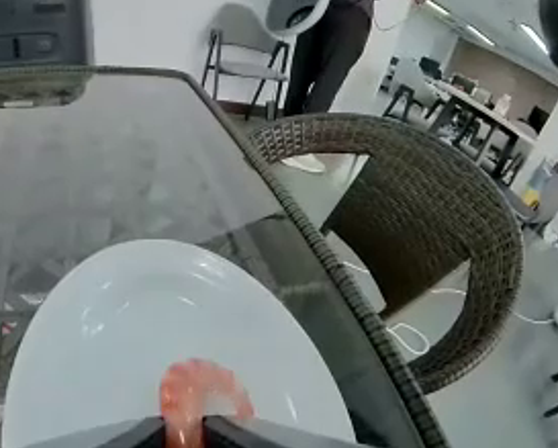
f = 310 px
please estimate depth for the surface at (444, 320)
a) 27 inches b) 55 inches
b
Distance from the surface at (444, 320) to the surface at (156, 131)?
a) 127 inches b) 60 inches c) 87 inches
b
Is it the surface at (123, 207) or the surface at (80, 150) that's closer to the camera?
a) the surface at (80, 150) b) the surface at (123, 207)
b
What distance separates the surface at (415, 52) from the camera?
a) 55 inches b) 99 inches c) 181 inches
b
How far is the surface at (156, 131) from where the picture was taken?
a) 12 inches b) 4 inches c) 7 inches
a
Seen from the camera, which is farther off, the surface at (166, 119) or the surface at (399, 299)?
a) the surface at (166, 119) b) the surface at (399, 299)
b
